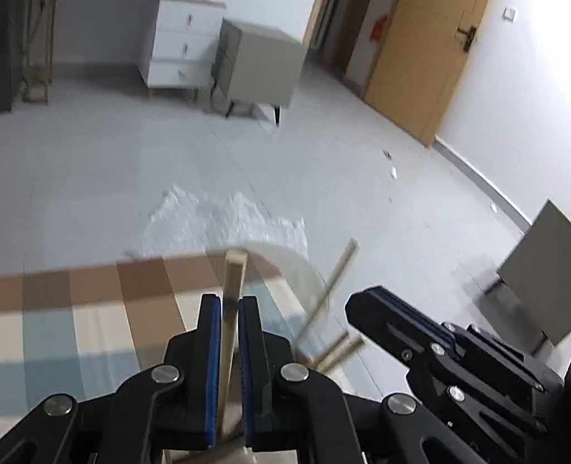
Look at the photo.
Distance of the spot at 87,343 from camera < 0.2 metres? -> Nope.
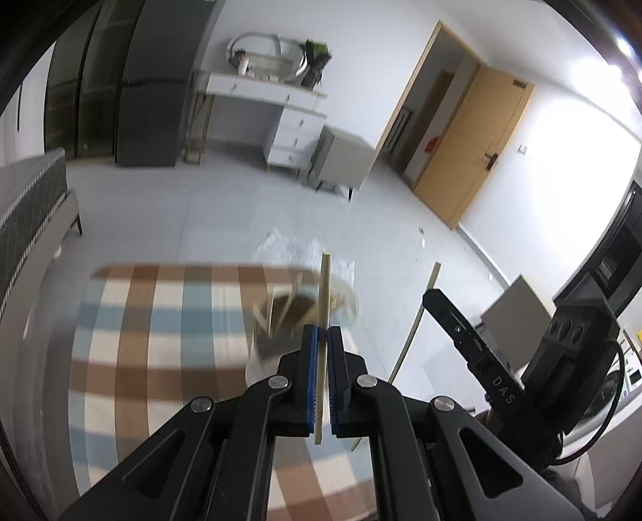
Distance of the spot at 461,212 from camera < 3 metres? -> Yep.
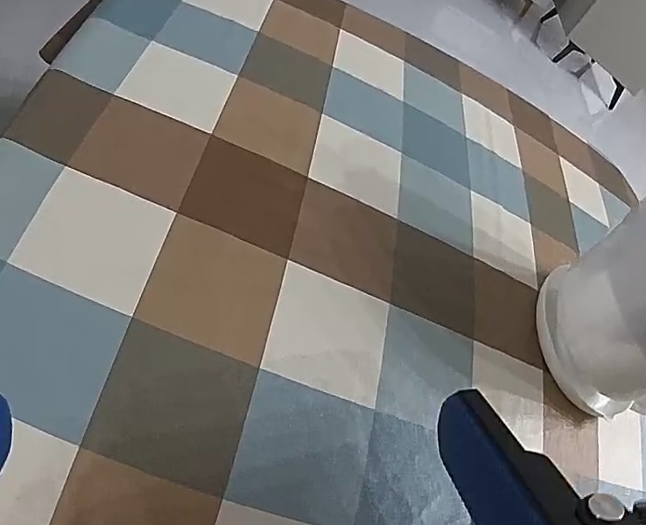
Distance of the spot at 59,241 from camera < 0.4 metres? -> Yep.
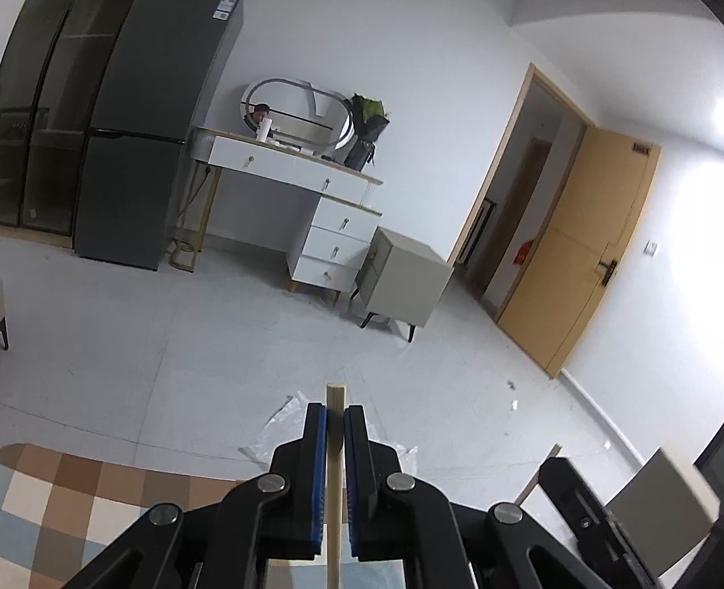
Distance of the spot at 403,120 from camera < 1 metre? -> Nope.
